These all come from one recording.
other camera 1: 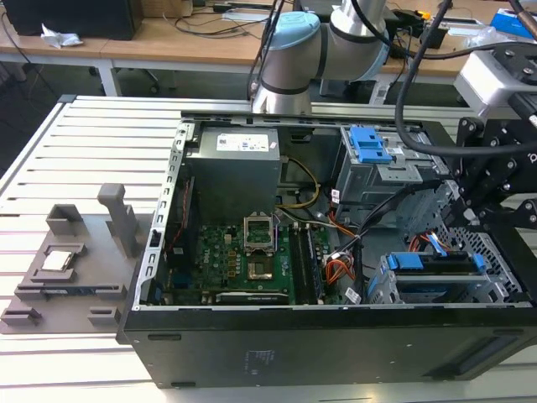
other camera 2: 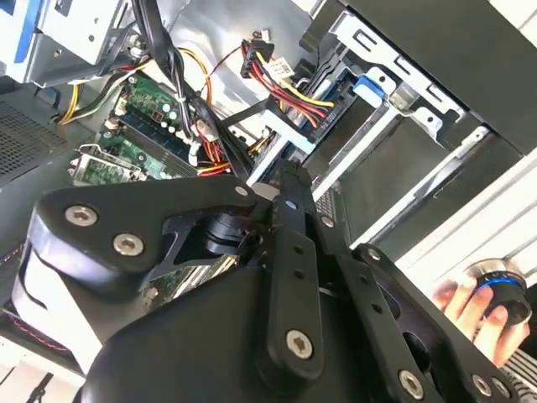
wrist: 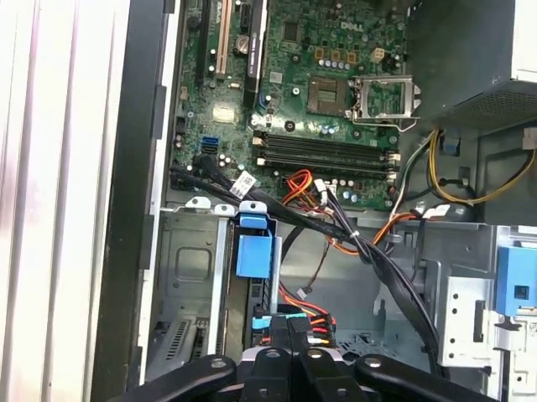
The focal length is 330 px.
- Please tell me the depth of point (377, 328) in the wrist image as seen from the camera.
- 38.4 cm.
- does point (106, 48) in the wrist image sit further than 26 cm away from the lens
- Yes.
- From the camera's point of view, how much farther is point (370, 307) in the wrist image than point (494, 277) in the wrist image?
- 15.6 cm.
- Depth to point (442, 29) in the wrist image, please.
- 32.4 cm.
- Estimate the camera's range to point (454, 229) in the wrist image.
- 26.8 cm.
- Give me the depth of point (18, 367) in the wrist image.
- 33.7 cm.
